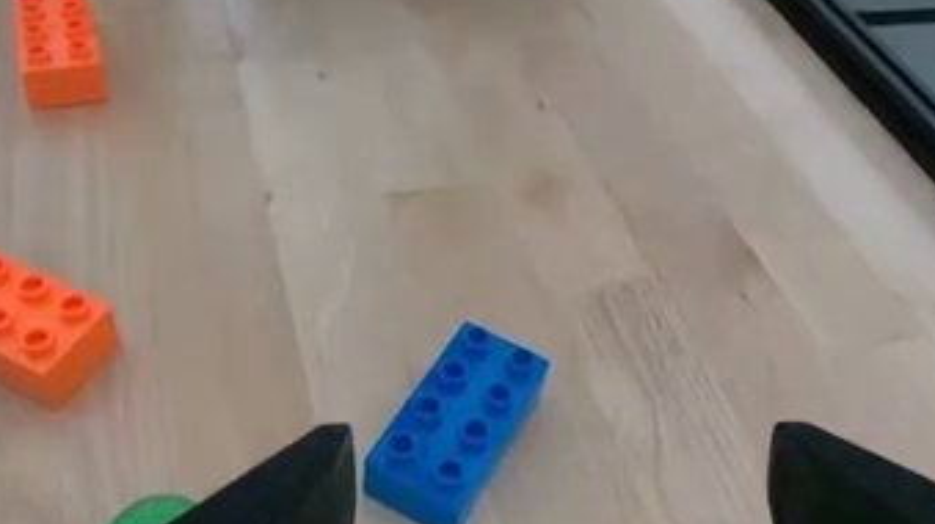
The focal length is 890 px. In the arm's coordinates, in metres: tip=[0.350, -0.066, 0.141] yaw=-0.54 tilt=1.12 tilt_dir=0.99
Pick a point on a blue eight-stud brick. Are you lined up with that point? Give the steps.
Blue eight-stud brick: pixel (461, 426)
Spot straight below the gripper: below the image
Offset right in the image ≈ -0.002 m
Offset up in the image ≈ 0.093 m
Image right, in the arm's axes = (cos(yaw), sin(yaw)) = (cos(-0.54), sin(-0.54)) = (0.858, -0.514)
Image up, in the arm's axes = (-sin(yaw), cos(yaw)) = (0.514, 0.858)
Move = offset right × image right + offset up × image up = -0.002 × (0.858, -0.514) + 0.093 × (0.514, 0.858) = (0.046, 0.081) m
New position = tip + move = (0.350, -0.066) + (0.046, 0.081) = (0.396, 0.015) m
Distance to move = √(0.046² + 0.081²) = 0.093 m
Lined up (within 0.02 m)? 0.093 ≥ 0.02, so no
